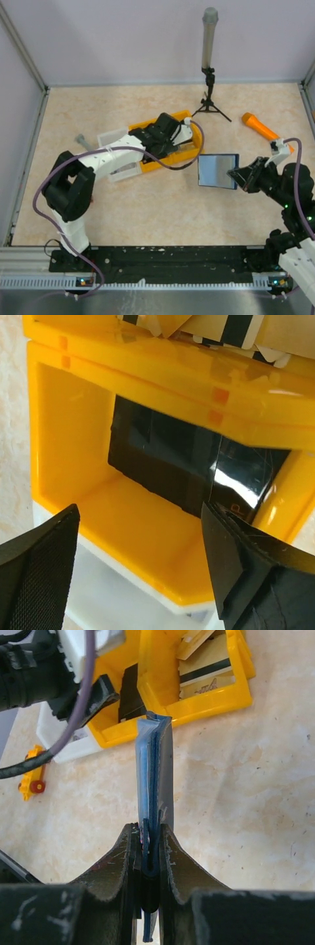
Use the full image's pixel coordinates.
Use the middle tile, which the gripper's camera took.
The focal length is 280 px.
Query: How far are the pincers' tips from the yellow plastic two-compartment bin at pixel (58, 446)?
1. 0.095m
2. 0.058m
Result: 1. 0.095m
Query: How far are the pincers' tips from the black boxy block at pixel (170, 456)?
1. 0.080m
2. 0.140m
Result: 1. 0.080m
